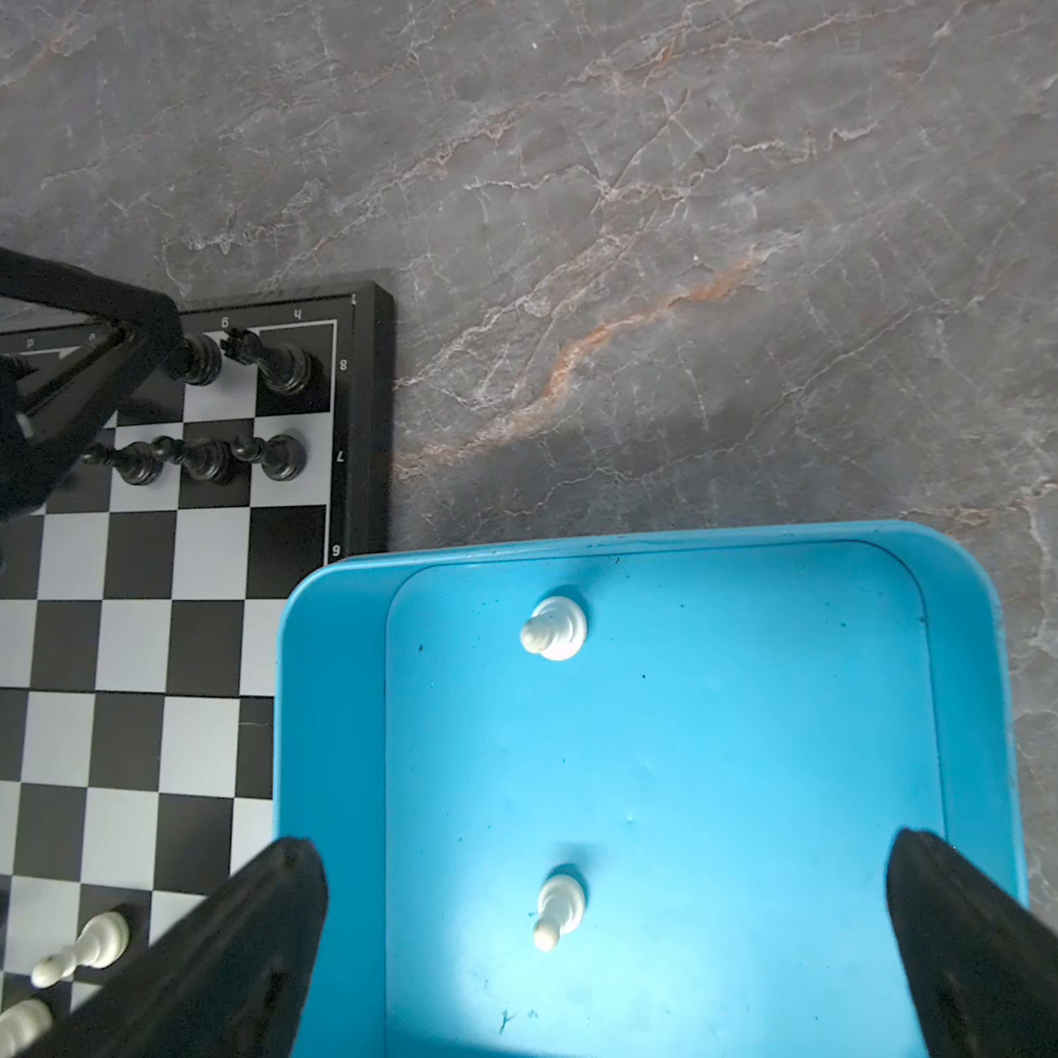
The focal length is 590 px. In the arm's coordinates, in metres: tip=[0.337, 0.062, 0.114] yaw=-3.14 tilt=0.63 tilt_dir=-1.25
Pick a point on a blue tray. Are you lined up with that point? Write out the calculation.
Blue tray: at (333, 733)
Where the gripper would land if it went straight down: (666, 732)
Error right in the picture ≈ -0.099 m
Error up in the picture ≈ 0.002 m
Picture right, in the arm's axes = (cos(yaw), sin(yaw)) = (cos(-3.14), sin(-3.14)) = (-1.000, -0.002)
Picture up, in the arm's axes = (-sin(yaw), cos(yaw)) = (0.002, -1.000)
Move = error right · picture right + error up · picture up = -0.099 · (-1.000, -0.002) + 0.002 · (0.002, -1.000) = (0.099, -0.002) m
Target = tip + move = (0.337, 0.062) + (0.099, -0.002) = (0.436, 0.060) m
Length of the move = √(0.099² + (-0.002)²) = 0.099 m
Lined up (within 0.02 m)? 0.099 ≥ 0.02, so no
